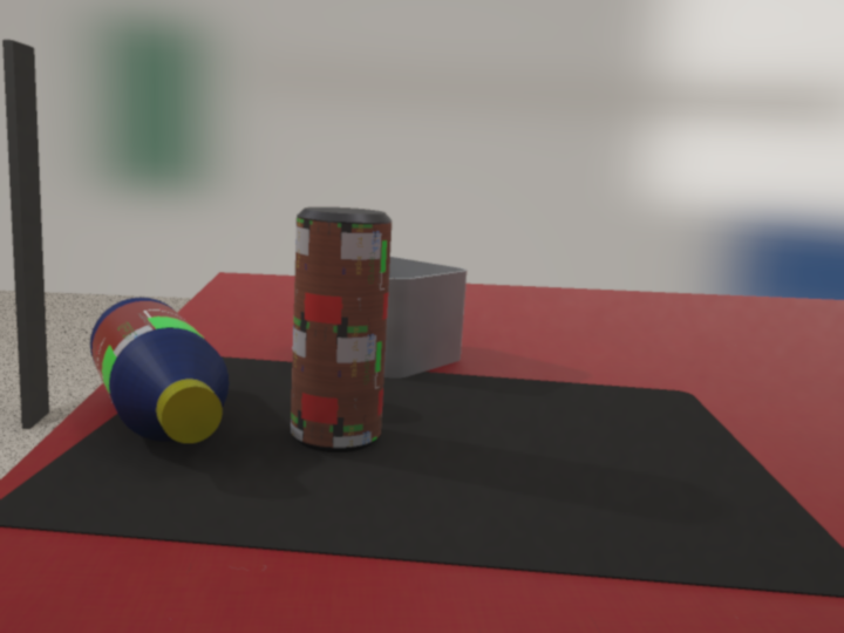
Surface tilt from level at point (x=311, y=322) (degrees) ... 90
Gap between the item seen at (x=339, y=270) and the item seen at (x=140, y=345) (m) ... 0.036
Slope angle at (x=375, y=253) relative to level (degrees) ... 90
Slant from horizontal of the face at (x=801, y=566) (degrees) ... 0
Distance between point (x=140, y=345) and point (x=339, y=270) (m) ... 0.115
